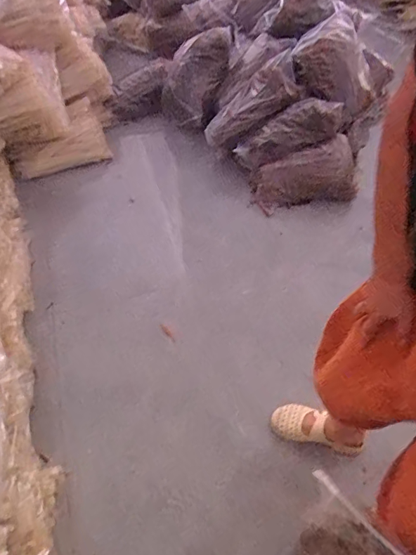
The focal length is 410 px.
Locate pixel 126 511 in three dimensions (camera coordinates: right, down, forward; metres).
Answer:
(-0.198, 0.573, 1.012)

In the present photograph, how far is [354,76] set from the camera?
1.599 meters

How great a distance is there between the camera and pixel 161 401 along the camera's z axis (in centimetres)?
117.3

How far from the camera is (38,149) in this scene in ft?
5.052

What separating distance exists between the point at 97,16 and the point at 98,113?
2.152ft

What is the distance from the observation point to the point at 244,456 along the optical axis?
108.6cm

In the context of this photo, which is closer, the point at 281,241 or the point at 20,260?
the point at 20,260

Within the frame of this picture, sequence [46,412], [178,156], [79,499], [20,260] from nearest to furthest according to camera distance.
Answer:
[79,499] → [46,412] → [20,260] → [178,156]

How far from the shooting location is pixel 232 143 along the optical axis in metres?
1.571

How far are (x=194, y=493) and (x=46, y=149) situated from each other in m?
1.286

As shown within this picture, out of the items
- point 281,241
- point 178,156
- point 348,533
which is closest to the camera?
point 348,533

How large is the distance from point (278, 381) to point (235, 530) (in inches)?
15.49

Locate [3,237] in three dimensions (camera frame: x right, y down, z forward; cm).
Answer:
(-64.2, -12.5, 130.2)

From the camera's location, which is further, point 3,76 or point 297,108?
point 297,108

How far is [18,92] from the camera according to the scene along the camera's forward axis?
144.6cm

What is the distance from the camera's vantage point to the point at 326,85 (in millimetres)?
1596

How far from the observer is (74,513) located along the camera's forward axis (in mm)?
978

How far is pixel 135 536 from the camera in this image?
99.0cm

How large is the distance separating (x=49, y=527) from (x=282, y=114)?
58.81 inches

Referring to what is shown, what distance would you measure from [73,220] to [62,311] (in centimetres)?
38.6

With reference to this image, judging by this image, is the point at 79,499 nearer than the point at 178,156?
Yes

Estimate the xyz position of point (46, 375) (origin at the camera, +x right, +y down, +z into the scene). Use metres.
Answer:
(-0.458, 0.277, 1.171)

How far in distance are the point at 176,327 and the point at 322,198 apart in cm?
77.5
